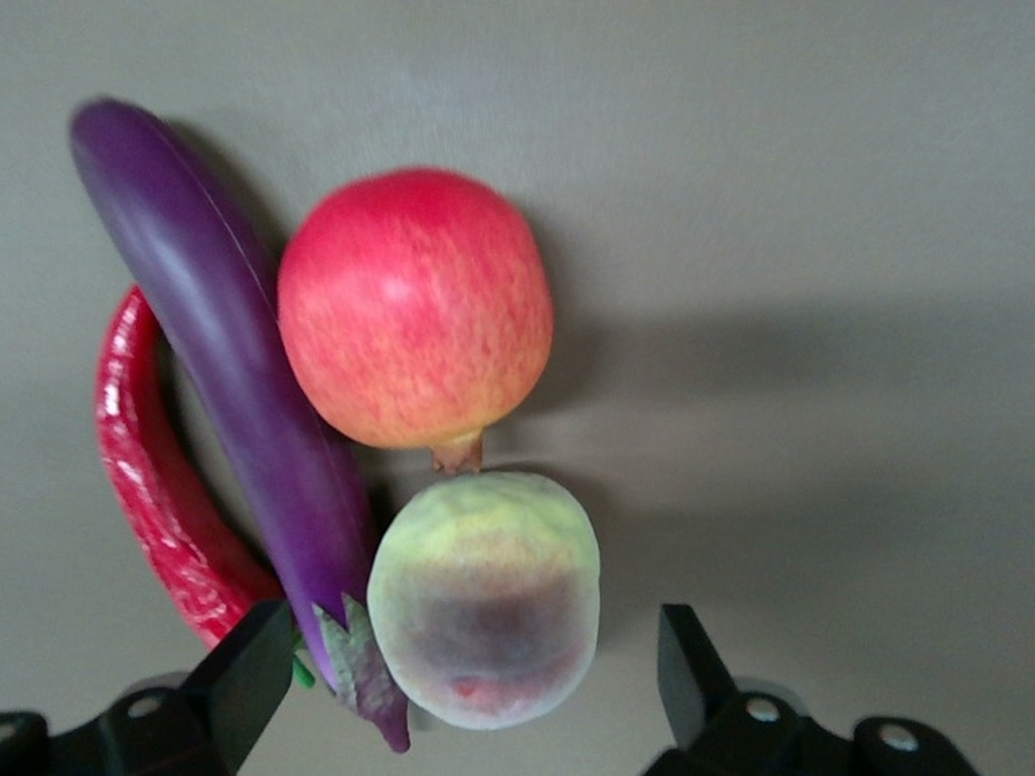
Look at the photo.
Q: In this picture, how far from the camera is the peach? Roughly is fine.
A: 0.17 m
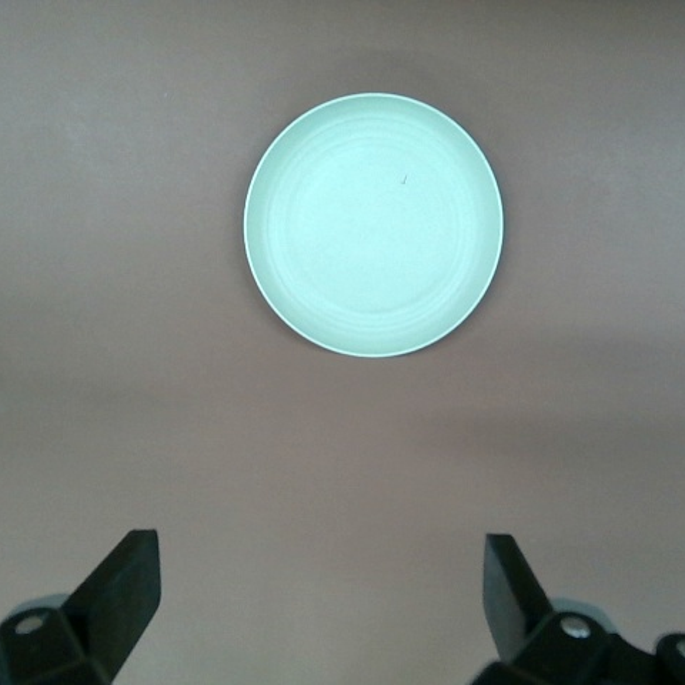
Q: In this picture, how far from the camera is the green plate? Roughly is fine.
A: 0.50 m
